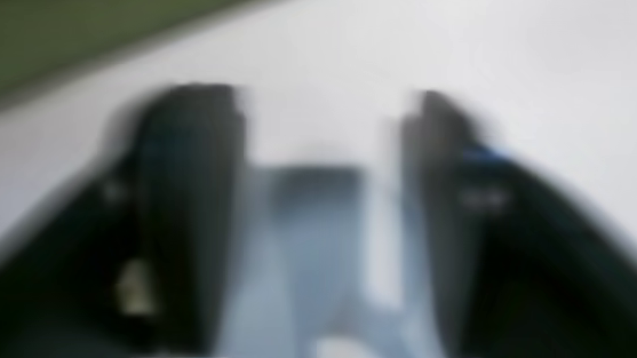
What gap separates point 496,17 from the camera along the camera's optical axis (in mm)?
134

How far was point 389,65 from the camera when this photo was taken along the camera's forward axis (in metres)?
0.14

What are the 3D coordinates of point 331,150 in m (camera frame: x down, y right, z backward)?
(-0.006, 0.003, -0.138)

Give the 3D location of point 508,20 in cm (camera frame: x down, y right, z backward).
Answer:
(-3.4, 4.0, -13.4)

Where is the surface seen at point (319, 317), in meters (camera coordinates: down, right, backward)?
(0.031, 0.000, -0.142)

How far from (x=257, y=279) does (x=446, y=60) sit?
0.210 feet

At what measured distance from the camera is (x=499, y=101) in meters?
0.14

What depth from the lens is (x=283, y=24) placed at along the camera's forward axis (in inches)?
5.32

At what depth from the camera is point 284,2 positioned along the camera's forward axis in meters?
0.13

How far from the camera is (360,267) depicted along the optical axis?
14.0 cm

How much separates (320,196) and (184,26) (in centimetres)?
4.6

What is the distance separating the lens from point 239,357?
0.14 meters

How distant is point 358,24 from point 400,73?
14 millimetres

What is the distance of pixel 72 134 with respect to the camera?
13.3cm

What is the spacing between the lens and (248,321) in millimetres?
143
